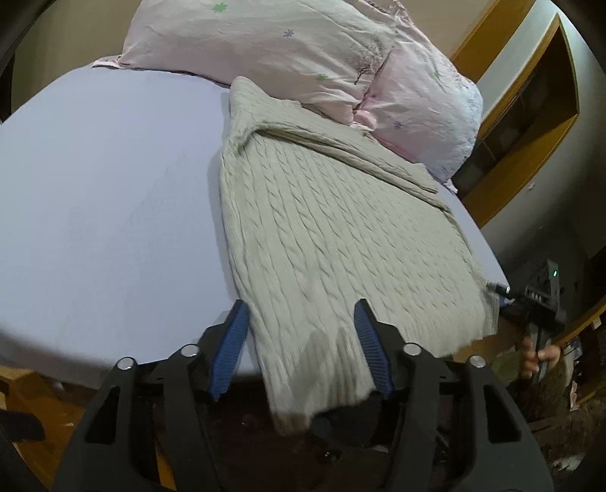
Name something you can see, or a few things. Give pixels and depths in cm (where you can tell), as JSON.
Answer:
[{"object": "beige cable-knit sweater", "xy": [333, 235]}, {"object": "lavender bed sheet", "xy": [106, 197], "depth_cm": 11.0}]

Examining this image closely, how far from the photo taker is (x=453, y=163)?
57.3 cm

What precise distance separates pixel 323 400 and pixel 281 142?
25.1 centimetres

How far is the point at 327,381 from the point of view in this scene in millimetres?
114

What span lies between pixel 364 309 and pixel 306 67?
1.364 ft

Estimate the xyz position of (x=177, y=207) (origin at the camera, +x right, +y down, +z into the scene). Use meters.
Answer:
(-0.080, -0.025, 0.136)

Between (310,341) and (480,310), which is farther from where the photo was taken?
(480,310)

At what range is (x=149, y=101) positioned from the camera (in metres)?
0.188

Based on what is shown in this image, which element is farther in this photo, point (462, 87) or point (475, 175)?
point (475, 175)

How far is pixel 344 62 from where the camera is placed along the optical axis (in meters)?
0.350

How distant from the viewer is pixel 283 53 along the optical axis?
29.6 cm

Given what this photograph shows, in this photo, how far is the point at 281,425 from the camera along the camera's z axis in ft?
0.294

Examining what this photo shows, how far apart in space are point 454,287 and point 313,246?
0.212 meters

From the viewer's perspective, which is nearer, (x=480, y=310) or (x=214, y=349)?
(x=214, y=349)

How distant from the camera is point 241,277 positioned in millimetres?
125

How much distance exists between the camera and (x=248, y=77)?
315mm

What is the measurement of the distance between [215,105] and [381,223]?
0.251m

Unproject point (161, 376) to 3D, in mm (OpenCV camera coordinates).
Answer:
(-49, 46, 62)
